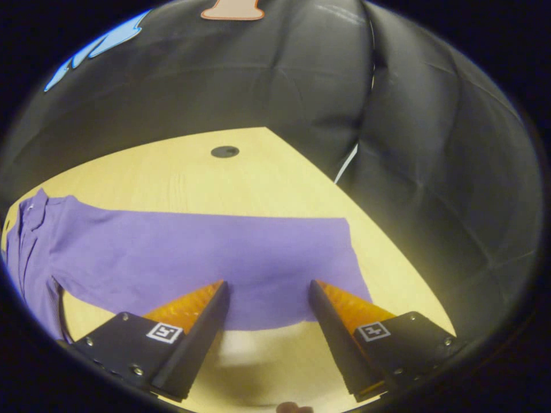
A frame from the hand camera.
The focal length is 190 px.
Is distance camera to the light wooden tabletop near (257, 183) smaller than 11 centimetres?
no
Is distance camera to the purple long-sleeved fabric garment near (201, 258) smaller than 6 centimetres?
no
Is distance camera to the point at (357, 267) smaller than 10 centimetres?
no
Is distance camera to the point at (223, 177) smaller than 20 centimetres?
no
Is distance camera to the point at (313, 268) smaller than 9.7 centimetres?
no
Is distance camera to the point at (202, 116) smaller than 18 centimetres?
no
